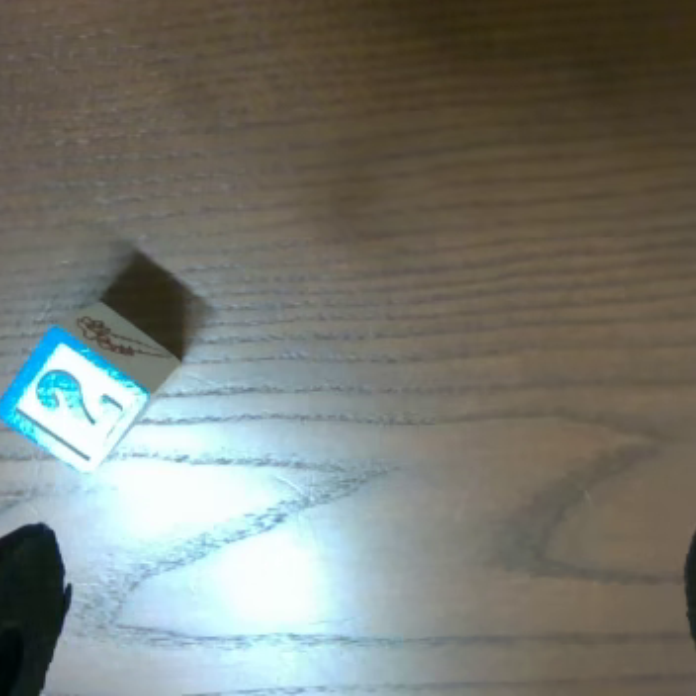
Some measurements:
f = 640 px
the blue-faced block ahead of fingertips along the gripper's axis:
0.064 m.
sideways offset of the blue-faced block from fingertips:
0.072 m to the left.
